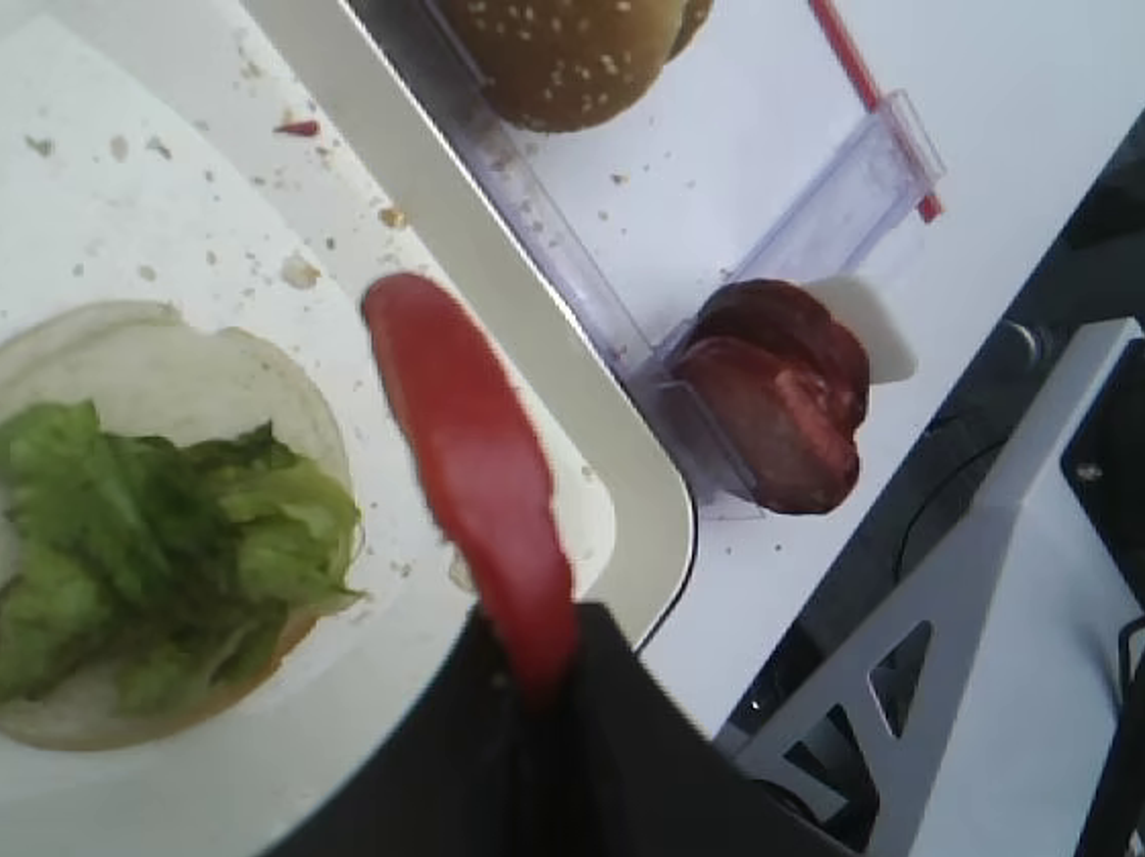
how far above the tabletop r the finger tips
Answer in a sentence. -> The drop is 13.6cm.
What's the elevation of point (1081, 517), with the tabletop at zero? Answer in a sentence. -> Its height is 2.5cm.
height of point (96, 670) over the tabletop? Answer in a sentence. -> Its height is 2.7cm.
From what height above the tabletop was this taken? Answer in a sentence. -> The camera is at 23.6cm.
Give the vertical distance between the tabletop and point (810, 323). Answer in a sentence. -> Its height is 5.4cm.
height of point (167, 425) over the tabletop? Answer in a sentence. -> Its height is 1.7cm.
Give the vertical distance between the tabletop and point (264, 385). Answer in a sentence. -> Its height is 1.7cm.
